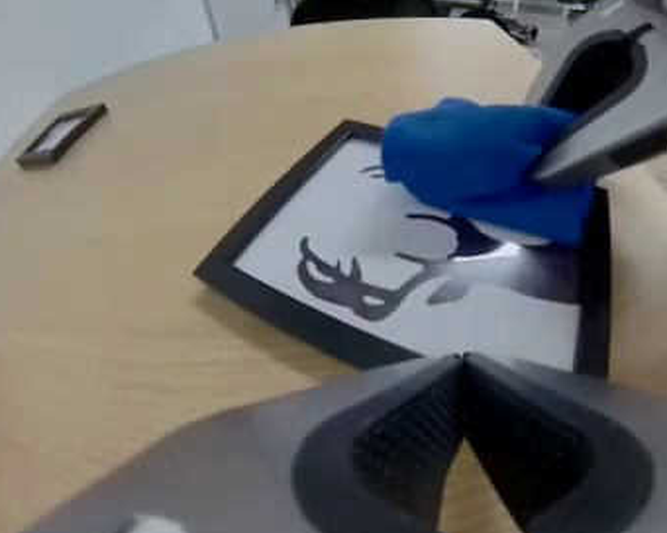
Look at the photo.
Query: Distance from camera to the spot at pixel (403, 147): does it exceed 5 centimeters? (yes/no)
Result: yes
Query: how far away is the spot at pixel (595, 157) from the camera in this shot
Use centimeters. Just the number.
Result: 8.9
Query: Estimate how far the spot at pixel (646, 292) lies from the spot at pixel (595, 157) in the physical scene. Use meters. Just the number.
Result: 0.092
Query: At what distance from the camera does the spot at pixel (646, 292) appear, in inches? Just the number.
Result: 4.1
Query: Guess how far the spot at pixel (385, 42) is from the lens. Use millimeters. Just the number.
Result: 346
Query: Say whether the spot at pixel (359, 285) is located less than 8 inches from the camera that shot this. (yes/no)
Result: yes
